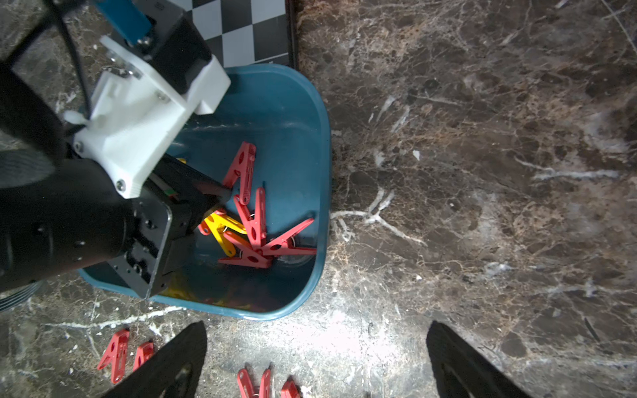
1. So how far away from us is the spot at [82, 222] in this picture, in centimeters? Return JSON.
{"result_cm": 11.0}
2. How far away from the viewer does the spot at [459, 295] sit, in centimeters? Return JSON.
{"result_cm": 18.0}
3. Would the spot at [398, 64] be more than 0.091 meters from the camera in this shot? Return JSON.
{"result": true}
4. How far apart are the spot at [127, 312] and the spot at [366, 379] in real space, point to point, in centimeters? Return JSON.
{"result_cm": 28.6}
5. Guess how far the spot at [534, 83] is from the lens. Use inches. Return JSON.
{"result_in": 6.6}
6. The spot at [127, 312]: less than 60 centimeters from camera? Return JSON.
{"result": true}
